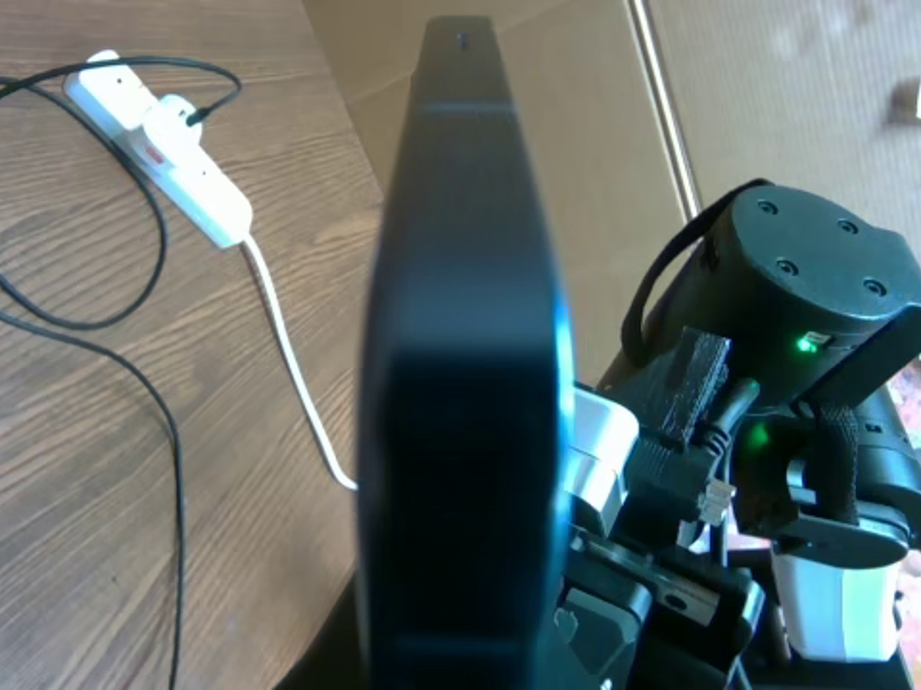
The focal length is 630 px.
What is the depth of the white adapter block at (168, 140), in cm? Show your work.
True size ≈ 19.1 cm
Edges: (97, 70), (250, 220)
Size in the image = √((250 − 97)² + (220 − 70)²) = 214 px
Depth = focal length × true size ÷ size in the image = 630 × 19.1 ÷ 214 = 56.2 cm
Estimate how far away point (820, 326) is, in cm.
18.3
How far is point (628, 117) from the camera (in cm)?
87.4
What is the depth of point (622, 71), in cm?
85.4
